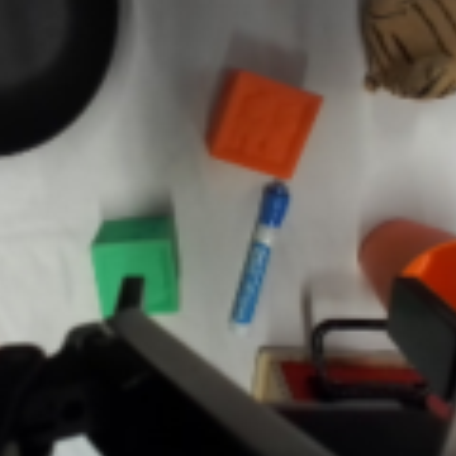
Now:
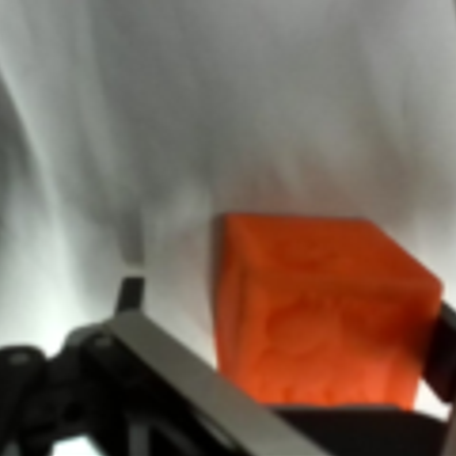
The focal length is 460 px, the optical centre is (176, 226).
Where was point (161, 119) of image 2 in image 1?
[204, 5]
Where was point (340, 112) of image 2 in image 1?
[293, 22]
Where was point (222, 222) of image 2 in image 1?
[223, 70]
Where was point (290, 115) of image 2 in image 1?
[269, 18]
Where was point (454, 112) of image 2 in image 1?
[348, 35]
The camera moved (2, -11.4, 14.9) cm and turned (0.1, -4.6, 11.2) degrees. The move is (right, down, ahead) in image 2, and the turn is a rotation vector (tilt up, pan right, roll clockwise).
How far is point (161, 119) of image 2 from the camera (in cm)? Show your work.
In image 1: (204, 5)
Lens distortion: small
Corrected for the turn = (204, 5) rotated by (-0.1, 4.6, -11.2) degrees = (197, 0)
Shift in y = 0 − 119 = -119 px
Pixels from centre = 0 − 226 = -226 px
Depth = (focal length × move down − pixels from centre × move ahead) / shift = (460 × (-11.4) − (-226) × 14.9) / (-119) = (-5244 − (-3367.4)) / (-119) = -1876.6 / (-119) = 15.8 cm
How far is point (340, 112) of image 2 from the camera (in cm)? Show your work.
In image 1: (293, 22)
Lens distortion: small
Corrected for the turn = (293, 22) rotated by (-0.1, 4.6, -11.2) degrees = (290, -4)
Shift in y = -4 − 112 = -116 px
Pixels from centre = -4 − 226 = -230 px
Depth = (focal length × move down − pixels from centre × move ahead) / shift = (460 × (-11.4) − (-230) × 14.9) / (-116) = (-5244 − (-3427)) / (-116) = -1817 / (-116) = 15.7 cm
